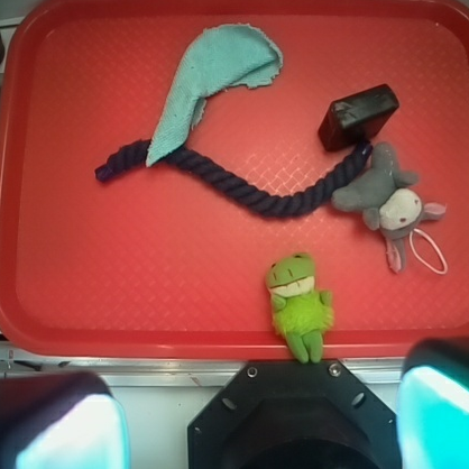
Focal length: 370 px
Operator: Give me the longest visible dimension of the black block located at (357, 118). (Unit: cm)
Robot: My estimate is 6.0 centimeters.
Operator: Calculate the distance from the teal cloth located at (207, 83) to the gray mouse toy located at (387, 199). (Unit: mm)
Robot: approx 165 millimeters
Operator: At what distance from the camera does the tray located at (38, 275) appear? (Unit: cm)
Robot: That's 28.7 centimeters.
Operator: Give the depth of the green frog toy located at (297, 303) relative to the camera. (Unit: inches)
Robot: Roughly 10.0 inches.
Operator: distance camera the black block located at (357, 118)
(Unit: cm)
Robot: Roughly 25.6 centimeters.
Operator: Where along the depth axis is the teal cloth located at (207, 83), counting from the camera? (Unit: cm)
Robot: Looks like 28.8 centimeters.
